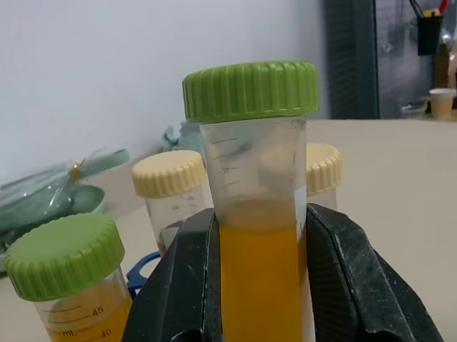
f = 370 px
the green cap at pixel (x=270, y=88)_width: 1.1 centimetres.
depth reading for the green cap at pixel (x=270, y=88): 7.6 centimetres.
the green cap at pixel (x=270, y=88) maximum length: 3.0 centimetres.
